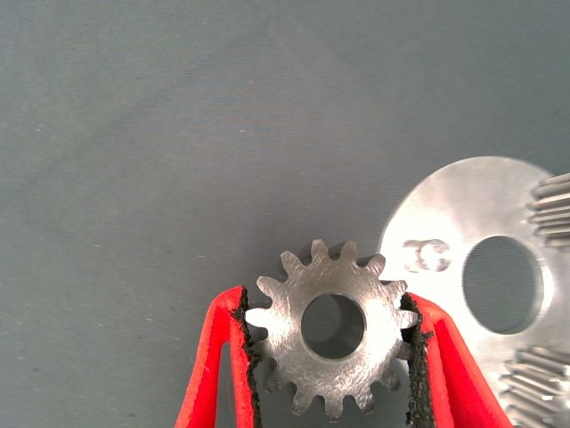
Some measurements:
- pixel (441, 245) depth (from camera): 17.8 centimeters.
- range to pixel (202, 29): 17.7 centimeters.
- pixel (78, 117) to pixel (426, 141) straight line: 17.6 centimeters.
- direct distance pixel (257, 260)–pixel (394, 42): 14.2 centimeters.
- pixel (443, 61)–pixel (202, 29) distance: 13.4 centimeters.
